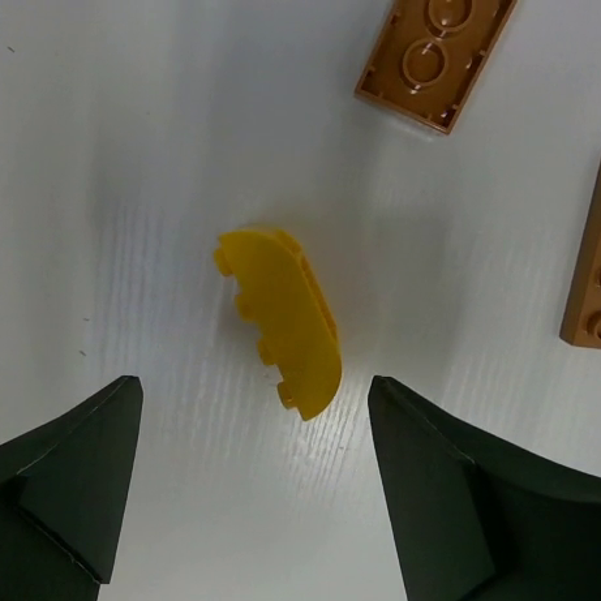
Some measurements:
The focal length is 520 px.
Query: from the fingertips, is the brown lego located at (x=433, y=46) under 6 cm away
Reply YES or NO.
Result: NO
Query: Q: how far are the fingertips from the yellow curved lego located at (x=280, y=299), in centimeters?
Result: 2.9
